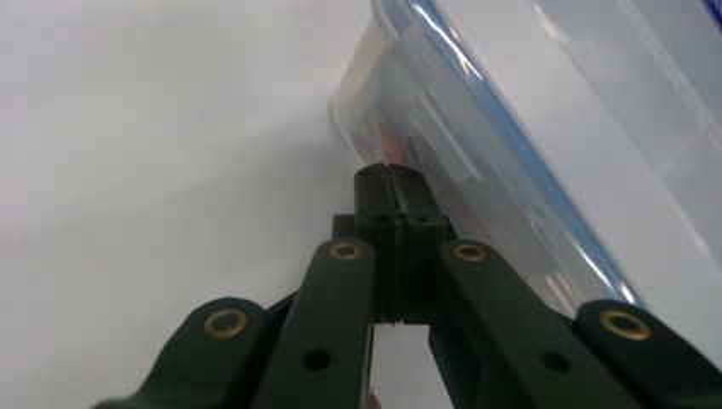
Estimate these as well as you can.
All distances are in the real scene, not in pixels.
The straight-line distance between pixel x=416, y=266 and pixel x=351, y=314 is 0.03 m.
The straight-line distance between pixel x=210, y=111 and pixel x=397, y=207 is 0.10 m.
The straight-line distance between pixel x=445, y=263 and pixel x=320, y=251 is 0.03 m.
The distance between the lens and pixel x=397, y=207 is 0.09 m.
